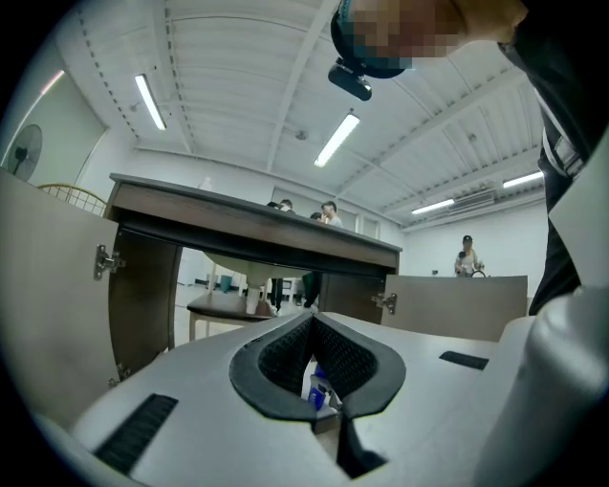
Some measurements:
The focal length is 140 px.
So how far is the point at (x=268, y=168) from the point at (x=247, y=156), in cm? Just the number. 59.5
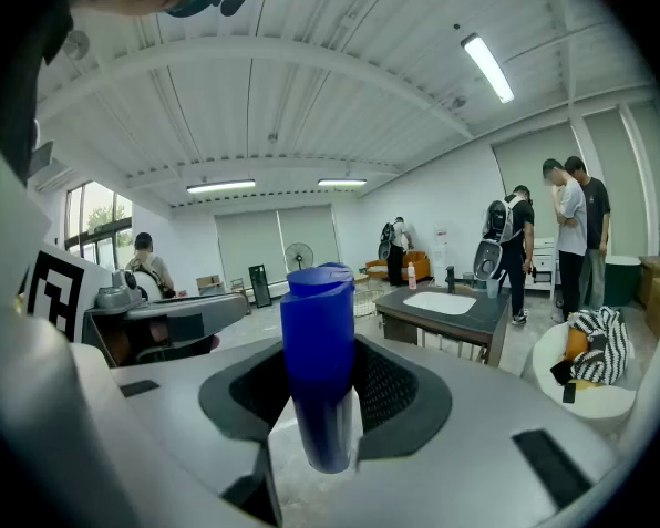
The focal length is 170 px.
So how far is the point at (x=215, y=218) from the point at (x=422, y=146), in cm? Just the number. 508.0
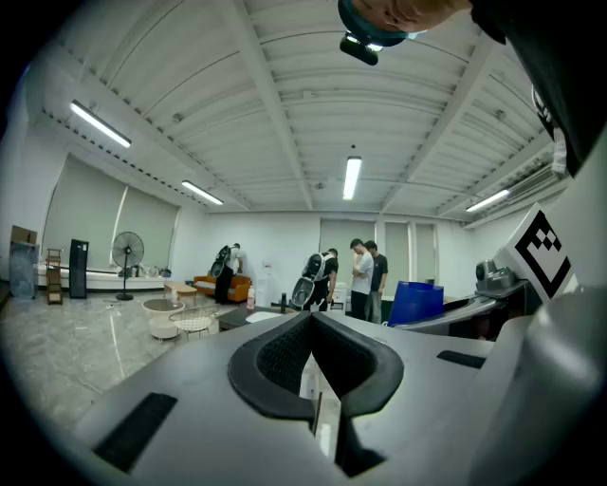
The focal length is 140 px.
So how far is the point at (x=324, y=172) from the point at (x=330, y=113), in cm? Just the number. 116.4
